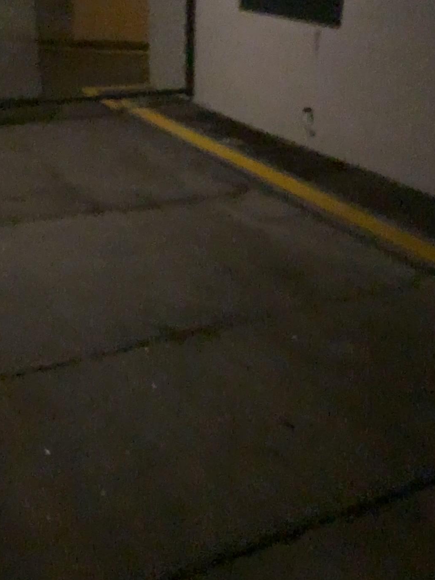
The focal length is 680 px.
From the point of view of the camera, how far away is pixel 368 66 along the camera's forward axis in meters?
4.79

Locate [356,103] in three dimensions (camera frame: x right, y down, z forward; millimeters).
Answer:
(1003, -1349, 4962)

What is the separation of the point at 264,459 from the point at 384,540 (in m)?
0.45

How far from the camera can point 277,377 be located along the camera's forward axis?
2597 millimetres

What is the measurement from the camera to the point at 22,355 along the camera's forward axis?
8.89ft

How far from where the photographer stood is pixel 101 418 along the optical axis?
7.64 feet

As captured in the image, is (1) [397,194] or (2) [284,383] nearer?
(2) [284,383]

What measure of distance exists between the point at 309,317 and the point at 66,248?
1.52 metres

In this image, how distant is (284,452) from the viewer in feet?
7.15

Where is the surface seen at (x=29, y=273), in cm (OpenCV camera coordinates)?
(-97, -9, 348)

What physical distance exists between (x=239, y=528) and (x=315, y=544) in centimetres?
21

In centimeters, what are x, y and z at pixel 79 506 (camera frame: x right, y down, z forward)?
(-40, 62, 193)

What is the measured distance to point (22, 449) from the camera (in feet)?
7.08

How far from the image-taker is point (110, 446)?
2185 millimetres

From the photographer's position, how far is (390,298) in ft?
10.8

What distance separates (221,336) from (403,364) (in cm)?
75

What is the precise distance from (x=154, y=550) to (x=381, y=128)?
3.75 m

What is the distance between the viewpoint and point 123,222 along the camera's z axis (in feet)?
14.0

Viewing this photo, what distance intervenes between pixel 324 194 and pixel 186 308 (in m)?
2.02
